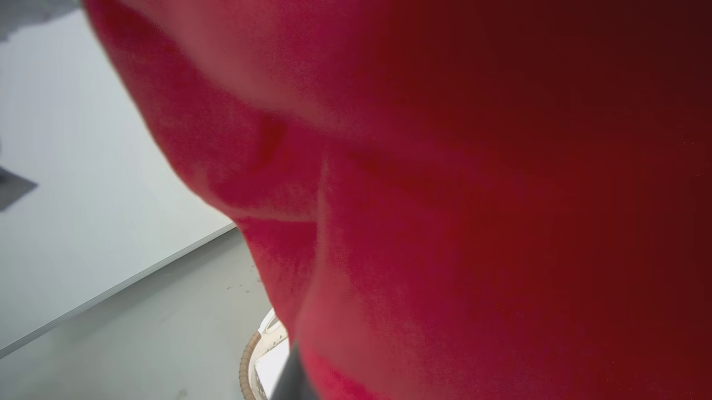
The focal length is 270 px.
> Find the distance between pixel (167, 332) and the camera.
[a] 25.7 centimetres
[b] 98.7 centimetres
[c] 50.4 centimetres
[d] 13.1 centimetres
[c] 50.4 centimetres
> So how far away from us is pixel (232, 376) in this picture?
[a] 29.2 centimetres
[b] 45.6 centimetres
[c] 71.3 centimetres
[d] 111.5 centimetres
[b] 45.6 centimetres
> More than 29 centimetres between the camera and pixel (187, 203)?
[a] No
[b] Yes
[b] Yes
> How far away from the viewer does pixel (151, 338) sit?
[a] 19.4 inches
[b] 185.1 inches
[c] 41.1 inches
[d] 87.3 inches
[a] 19.4 inches
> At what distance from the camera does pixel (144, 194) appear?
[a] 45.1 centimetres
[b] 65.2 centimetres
[a] 45.1 centimetres
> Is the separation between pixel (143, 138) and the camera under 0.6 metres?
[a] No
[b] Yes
[b] Yes
